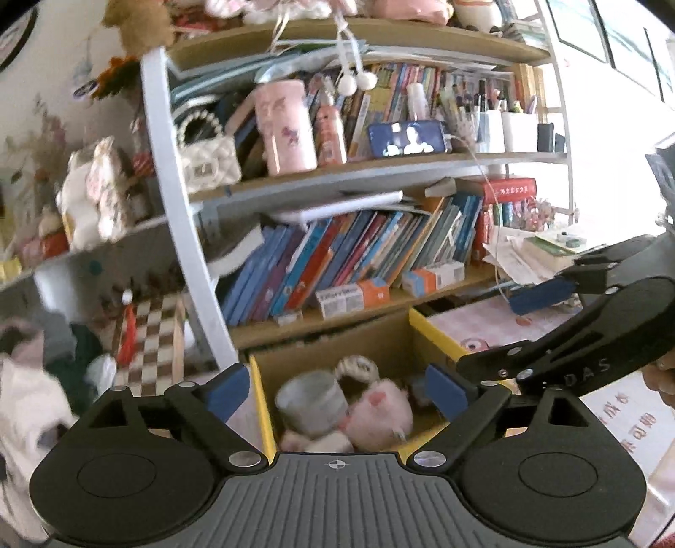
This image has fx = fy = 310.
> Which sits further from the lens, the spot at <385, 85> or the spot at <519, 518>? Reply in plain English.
That would be the spot at <385, 85>.
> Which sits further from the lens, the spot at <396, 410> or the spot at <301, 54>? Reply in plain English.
That would be the spot at <301, 54>.
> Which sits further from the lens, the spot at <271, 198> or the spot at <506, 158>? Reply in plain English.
That would be the spot at <271, 198>.
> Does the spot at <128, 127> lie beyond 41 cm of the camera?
Yes.
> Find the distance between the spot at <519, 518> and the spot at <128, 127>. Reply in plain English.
Just about 85.2 cm.
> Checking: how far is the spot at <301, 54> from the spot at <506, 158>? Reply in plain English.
They're about 48.1 cm apart.
